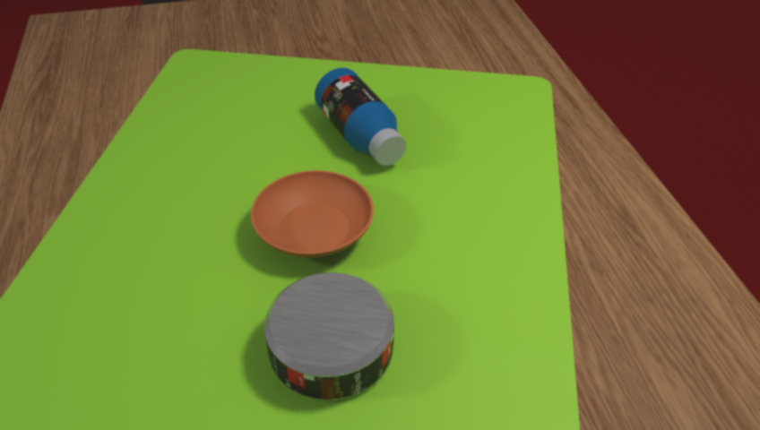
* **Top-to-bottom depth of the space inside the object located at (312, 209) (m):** 0.019
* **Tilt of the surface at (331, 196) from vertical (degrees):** 53
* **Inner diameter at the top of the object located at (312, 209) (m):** 0.091
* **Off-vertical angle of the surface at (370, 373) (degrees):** 0
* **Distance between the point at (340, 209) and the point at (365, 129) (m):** 0.078
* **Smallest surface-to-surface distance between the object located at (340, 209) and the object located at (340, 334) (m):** 0.024
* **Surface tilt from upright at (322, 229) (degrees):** 90
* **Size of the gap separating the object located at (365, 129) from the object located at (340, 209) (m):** 0.037
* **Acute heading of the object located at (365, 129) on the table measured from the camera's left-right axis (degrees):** 62
